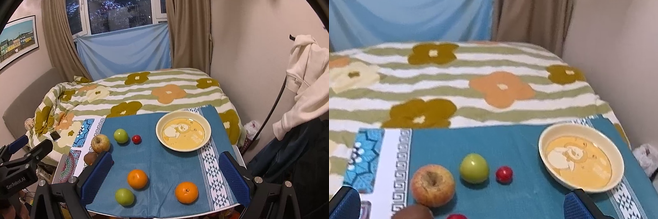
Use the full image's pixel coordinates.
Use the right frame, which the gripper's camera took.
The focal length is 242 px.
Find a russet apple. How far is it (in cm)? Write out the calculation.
Location: (432, 186)
Endpoints: (410, 186), (455, 186)
Apparent size = 455 - 410 = 45 px
Real size ≈ 7.0 cm
Distance from the camera = focal length · real size / apparent size = 242 · 7.0 / 45 = 37.6 cm
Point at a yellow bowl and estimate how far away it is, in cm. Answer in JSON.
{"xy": [542, 150], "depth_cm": 46.4}
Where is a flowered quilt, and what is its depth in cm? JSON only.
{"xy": [425, 84], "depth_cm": 104.2}
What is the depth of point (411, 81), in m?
1.068
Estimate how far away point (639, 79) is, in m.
0.912
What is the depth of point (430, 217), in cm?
34.6
